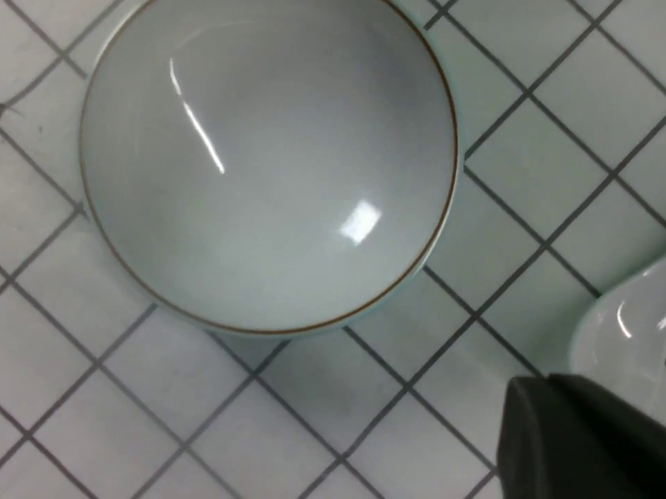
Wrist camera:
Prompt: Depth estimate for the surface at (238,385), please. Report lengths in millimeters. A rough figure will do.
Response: approximately 254 millimetres

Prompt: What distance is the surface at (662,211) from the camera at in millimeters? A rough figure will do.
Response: approximately 266 millimetres

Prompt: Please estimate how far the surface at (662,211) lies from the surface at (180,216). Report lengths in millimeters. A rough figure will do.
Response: approximately 199 millimetres

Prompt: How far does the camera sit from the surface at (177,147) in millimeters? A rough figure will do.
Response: approximately 257 millimetres

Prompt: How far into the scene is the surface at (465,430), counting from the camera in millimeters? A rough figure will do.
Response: approximately 258 millimetres

